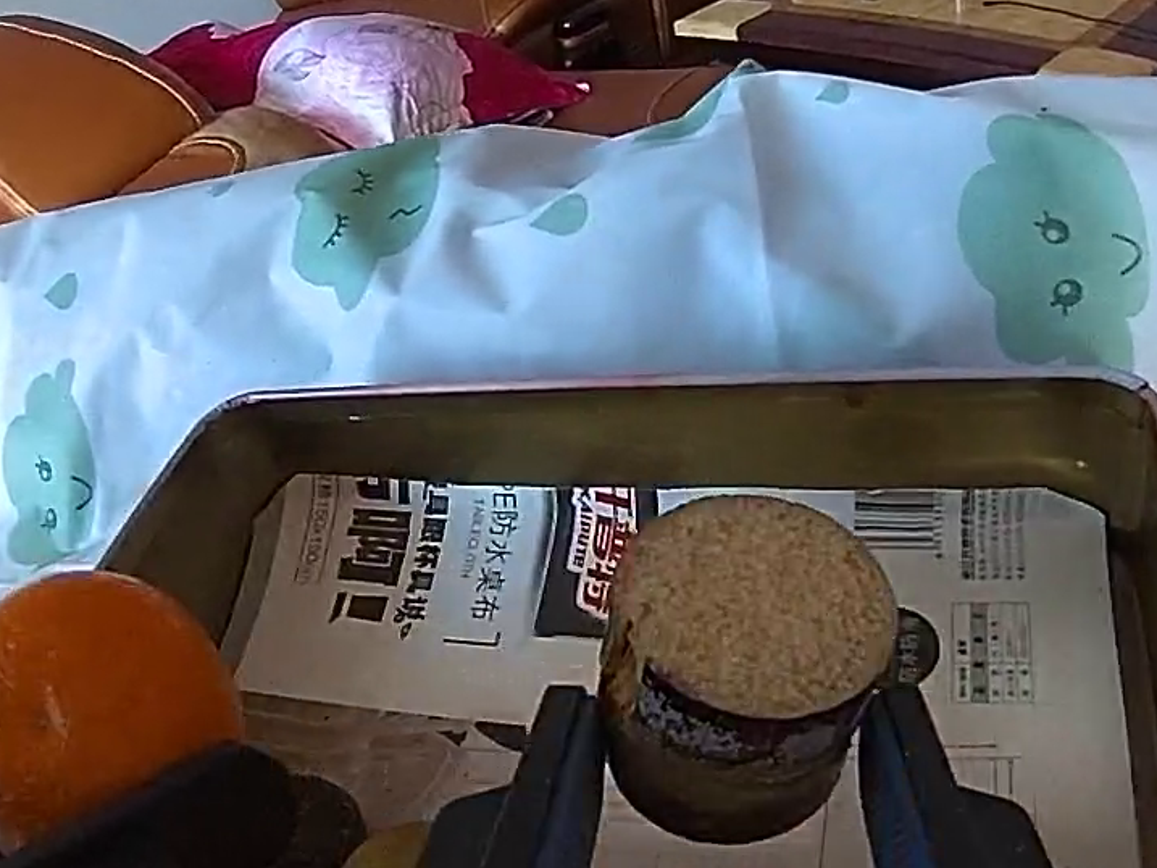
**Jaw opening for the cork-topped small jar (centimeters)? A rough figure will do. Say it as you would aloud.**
Three centimetres.

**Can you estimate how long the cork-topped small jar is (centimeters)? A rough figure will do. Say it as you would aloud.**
Four centimetres.

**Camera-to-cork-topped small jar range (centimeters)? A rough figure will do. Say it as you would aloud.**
Eleven centimetres.

